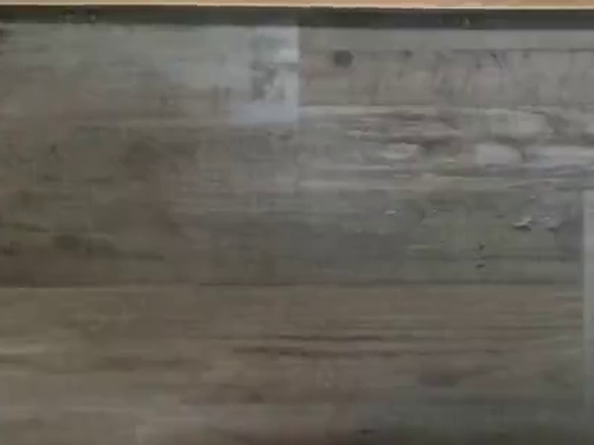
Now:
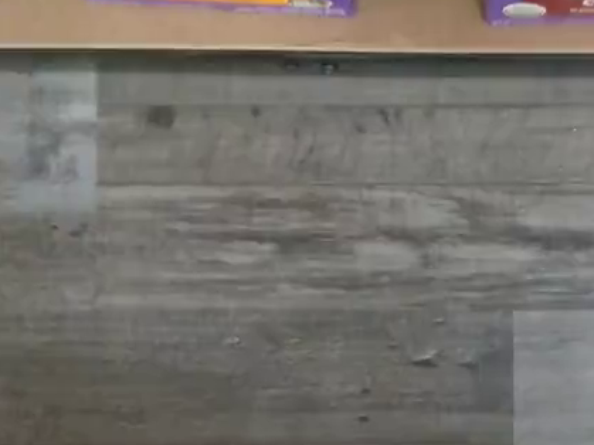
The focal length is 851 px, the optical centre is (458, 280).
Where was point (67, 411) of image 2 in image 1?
[278, 259]
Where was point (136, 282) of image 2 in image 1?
[326, 171]
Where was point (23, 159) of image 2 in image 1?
[247, 87]
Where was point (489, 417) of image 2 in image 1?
[567, 264]
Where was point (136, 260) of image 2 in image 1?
[326, 156]
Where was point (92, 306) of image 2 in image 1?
[296, 188]
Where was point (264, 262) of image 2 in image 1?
[412, 158]
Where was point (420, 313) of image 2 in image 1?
[519, 193]
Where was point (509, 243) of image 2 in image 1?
[581, 144]
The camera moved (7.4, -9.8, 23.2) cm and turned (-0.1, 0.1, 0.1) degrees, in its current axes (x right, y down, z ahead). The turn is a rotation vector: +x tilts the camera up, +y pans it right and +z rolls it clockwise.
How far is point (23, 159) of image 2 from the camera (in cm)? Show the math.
In image 1: (247, 87)
Lens distortion: small
Without the rotation = (247, 87) rotated by (0.1, -0.1, -0.1) degrees = (245, 86)
Shift in x = 245 - 23 = 222 px
Pixels from centre = 245 - 458 = -213 px
Depth = (focal length × move right - pixels from centre × move ahead) / shift = (851 × 7.4 - (-213) × 23.2) / 222 = (6297.4 - (-4941.6)) / 222 = 11239 / 222 = 50.6 cm
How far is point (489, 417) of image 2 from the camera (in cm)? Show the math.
In image 1: (567, 264)
Lens distortion: small
Without the rotation = (567, 264) rotated by (0.1, -0.1, -0.1) degrees = (565, 262)
Shift in y = 262 - 417 = -155 px
Pixels from centre = 262 - 280 = -18 px
Depth = (focal length × move down - pixels from centre × move ahead) / shift = (851 × (-9.8) - (-18) × 23.2) / (-155) = (-8339.8 - (-417.6)) / (-155) = -7922.2 / (-155) = 51.1 cm
